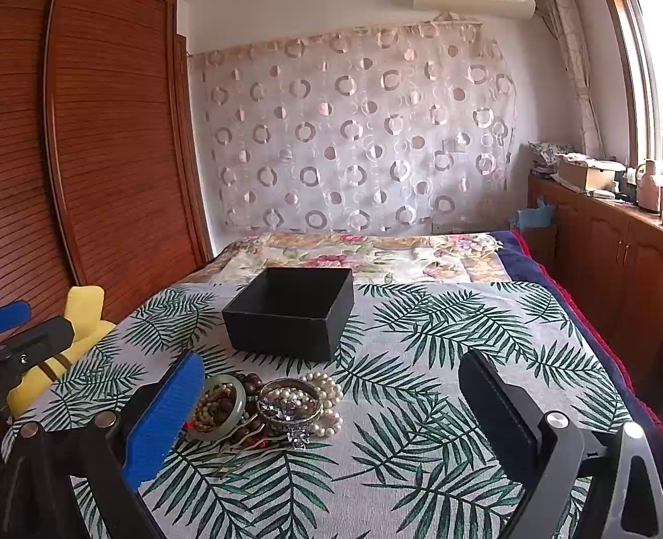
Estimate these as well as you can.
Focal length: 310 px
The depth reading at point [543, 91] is 160.9 centimetres.
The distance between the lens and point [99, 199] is 84.2 centimetres.
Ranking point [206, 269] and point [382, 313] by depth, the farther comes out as point [206, 269].
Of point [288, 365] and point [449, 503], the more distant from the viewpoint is point [288, 365].
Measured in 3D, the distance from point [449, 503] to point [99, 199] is 117.8 centimetres.
